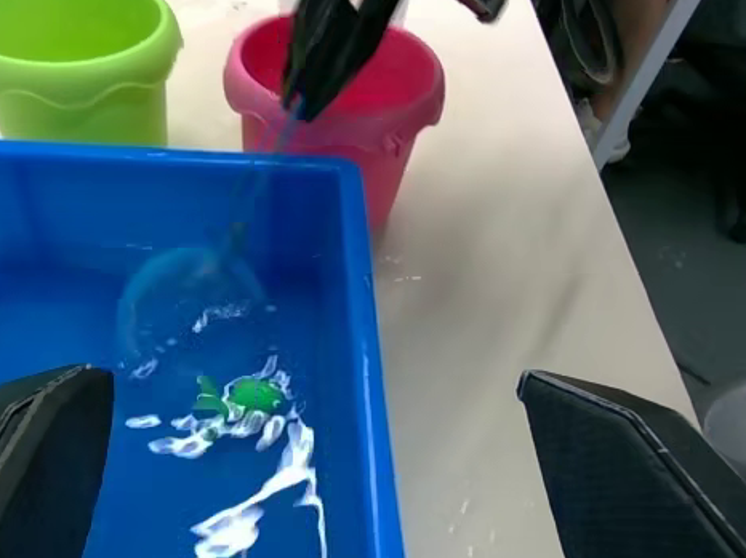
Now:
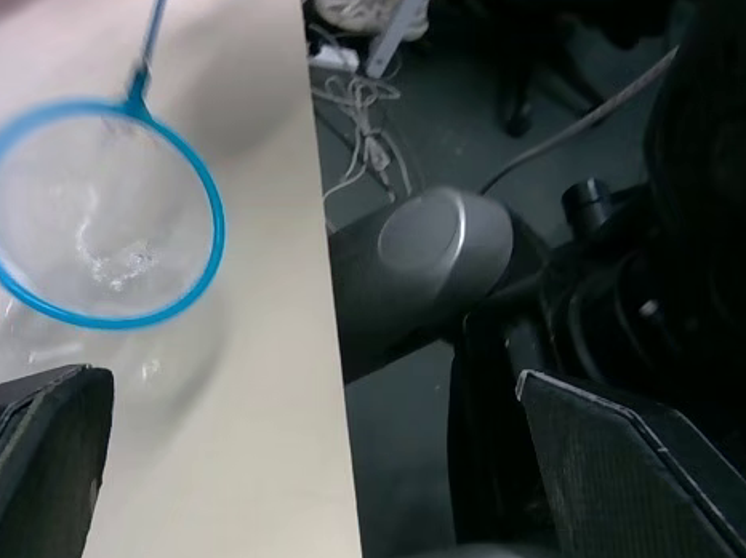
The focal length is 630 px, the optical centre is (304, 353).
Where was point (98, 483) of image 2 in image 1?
on the gripper
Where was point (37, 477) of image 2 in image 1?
on the gripper
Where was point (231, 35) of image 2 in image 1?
[550, 252]
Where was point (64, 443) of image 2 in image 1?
on the gripper
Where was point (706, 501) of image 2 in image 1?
on the gripper
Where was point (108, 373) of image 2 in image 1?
on the gripper
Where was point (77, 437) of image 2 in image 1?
on the gripper
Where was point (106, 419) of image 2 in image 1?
on the gripper
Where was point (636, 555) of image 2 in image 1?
on the gripper
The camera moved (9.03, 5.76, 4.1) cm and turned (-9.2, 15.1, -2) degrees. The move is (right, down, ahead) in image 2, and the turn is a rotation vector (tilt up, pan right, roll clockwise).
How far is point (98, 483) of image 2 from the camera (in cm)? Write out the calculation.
Same point in image 1: it moves with the camera, so can't triangulate
Depth: about 9.2 cm
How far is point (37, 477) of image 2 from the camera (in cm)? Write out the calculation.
Same point in image 1: it moves with the camera, so can't triangulate
Depth: about 6.5 cm
